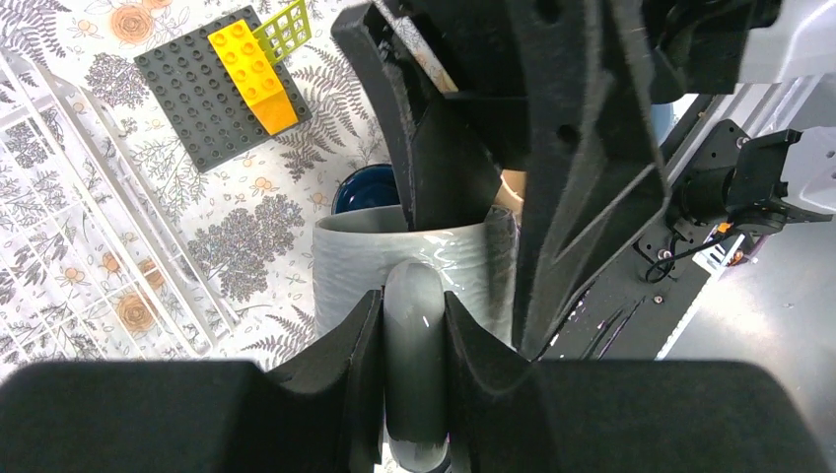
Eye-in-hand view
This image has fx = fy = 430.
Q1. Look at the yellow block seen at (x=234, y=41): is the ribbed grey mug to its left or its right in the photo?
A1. right

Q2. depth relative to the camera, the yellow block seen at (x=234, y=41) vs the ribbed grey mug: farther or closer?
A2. farther

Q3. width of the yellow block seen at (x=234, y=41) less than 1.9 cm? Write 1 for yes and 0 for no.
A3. 0

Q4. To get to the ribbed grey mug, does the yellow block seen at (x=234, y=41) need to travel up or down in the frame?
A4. down

